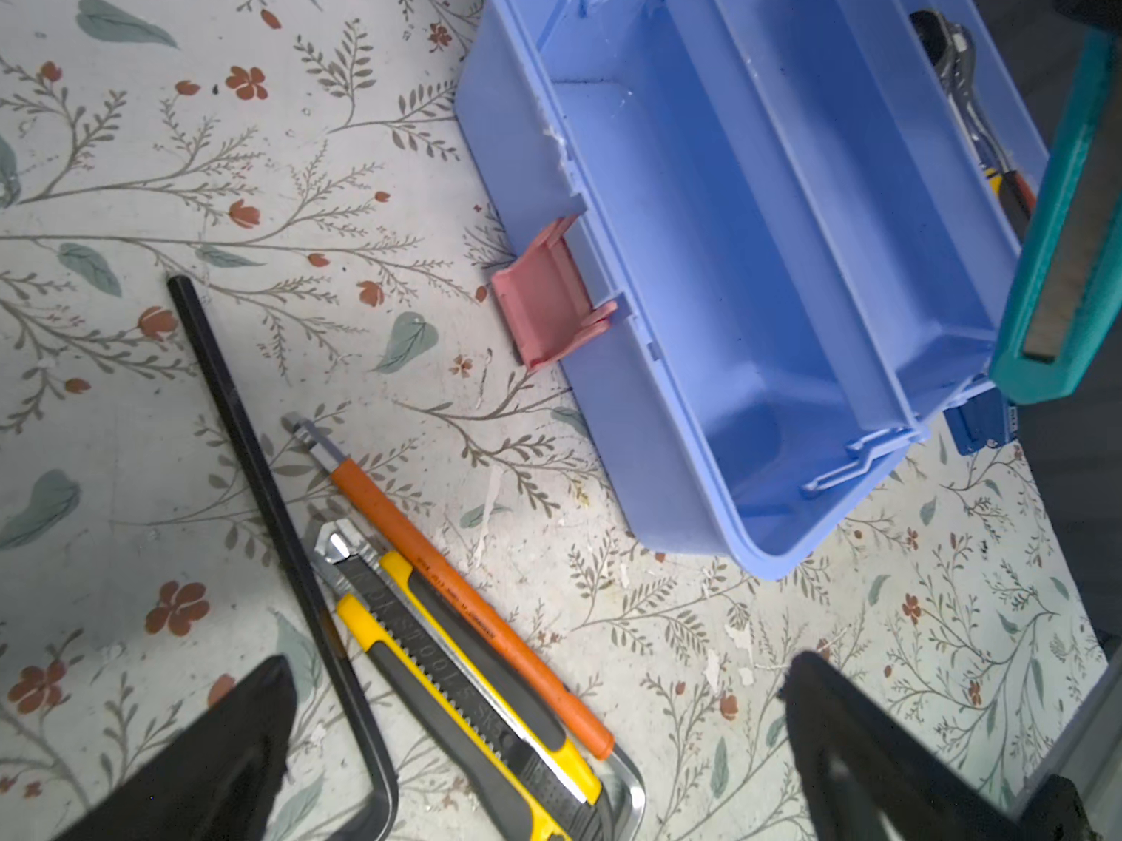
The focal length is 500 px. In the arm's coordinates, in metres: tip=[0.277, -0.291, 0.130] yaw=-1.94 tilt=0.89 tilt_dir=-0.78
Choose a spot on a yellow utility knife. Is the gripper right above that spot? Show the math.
Yellow utility knife: pixel (467, 668)
Where the gripper would land: (406, 635)
Gap right in the image ≈ 0.024 m
Gap up in the image ≈ -0.011 m
Image right, in the arm's axes = (cos(yaw), sin(yaw)) = (cos(-1.94), sin(-1.94)) = (-0.361, -0.933)
Image up, in the arm's axes = (-sin(yaw), cos(yaw)) = (0.933, -0.361)
Move = gap right × image right + gap up × image up = 0.024 × (-0.361, -0.933) + (-0.011) × (0.933, -0.361) = (-0.019, -0.018) m
Goal = tip + move = (0.277, -0.291) + (-0.019, -0.018) = (0.258, -0.309) m
Distance to move = √((-0.019)² + (-0.018)²) = 0.026 m
Lined up (within 0.02 m)? 0.026 ≥ 0.02, so no
